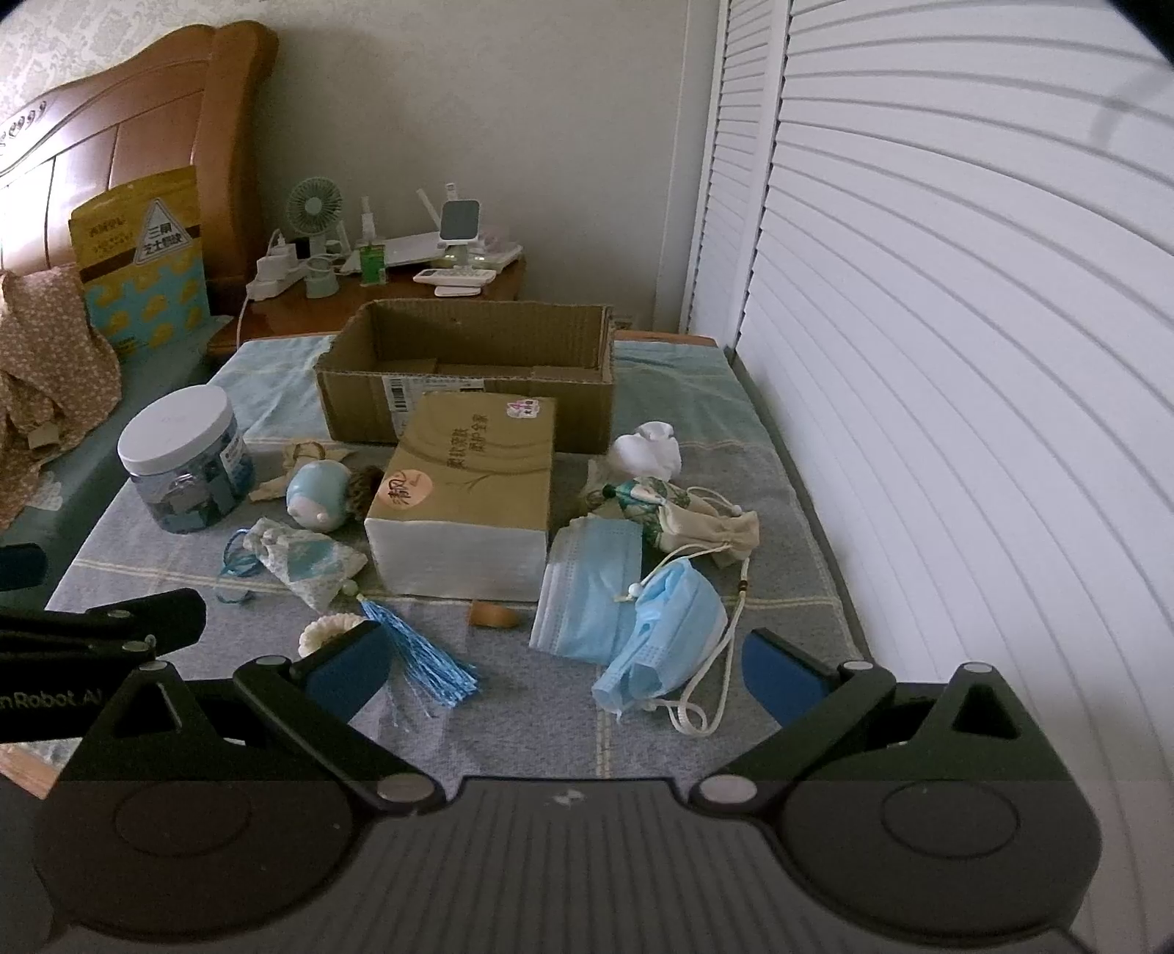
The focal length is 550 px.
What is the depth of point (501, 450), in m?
0.312
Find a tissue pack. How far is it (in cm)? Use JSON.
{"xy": [461, 505], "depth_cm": 27.6}
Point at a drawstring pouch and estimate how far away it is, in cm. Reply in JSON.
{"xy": [698, 521], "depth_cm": 29.8}
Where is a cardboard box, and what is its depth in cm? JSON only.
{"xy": [469, 382], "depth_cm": 37.0}
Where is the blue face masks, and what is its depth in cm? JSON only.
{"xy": [630, 616], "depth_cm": 27.6}
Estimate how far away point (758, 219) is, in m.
0.502
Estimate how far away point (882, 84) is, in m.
0.237
